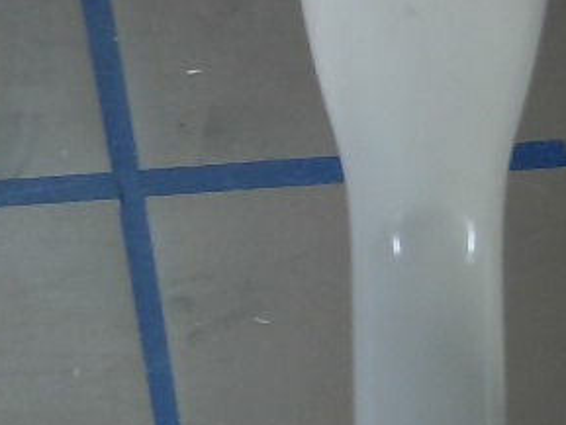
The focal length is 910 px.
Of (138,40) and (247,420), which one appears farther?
(247,420)

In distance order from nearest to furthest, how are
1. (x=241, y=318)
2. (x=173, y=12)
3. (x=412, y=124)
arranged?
(x=412, y=124)
(x=173, y=12)
(x=241, y=318)

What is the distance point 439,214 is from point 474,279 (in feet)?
0.03

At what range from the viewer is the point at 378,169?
0.399 ft

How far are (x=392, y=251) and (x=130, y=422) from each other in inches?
10.23

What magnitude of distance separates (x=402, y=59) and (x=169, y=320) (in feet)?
0.78

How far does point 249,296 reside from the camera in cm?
33.4

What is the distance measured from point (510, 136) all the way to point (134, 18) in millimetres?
203

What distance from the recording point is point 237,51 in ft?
0.99

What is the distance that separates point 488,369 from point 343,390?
0.23 m

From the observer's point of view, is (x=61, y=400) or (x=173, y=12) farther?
(x=61, y=400)

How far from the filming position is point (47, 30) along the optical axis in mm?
306

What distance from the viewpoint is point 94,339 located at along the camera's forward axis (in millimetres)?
346

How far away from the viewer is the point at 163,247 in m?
0.33

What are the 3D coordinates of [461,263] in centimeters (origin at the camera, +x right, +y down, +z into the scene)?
(2.4, 0.7, 12.0)

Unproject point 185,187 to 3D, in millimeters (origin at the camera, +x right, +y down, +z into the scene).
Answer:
(-34, -9, 321)

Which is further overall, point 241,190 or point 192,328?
point 192,328

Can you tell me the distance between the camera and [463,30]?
116 millimetres

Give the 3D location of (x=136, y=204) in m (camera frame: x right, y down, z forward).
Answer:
(-0.051, -0.003, 0.325)

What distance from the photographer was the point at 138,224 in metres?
0.33

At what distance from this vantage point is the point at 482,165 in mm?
120

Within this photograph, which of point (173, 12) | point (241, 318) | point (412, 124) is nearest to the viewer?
point (412, 124)

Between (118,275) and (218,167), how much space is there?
0.06 metres
